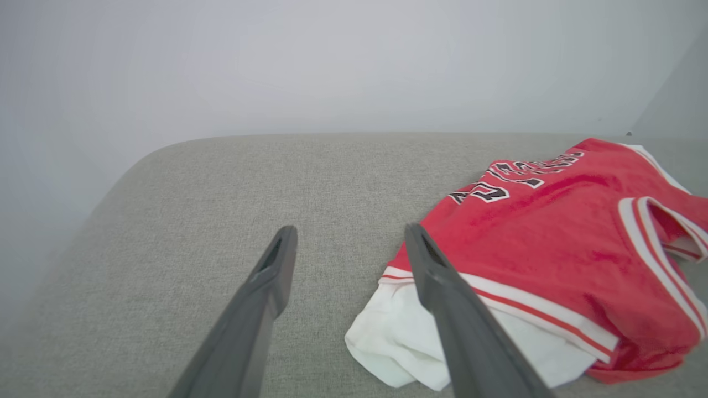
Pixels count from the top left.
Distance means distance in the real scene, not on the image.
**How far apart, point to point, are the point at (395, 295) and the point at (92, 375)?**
22.0 centimeters

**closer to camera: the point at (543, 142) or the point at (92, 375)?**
the point at (92, 375)

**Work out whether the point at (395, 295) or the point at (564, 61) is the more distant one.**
the point at (564, 61)

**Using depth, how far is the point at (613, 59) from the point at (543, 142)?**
33.6 centimeters

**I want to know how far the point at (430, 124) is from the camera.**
58.1 centimeters

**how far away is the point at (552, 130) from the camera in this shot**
62.2 centimeters

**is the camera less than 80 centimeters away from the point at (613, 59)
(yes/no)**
yes

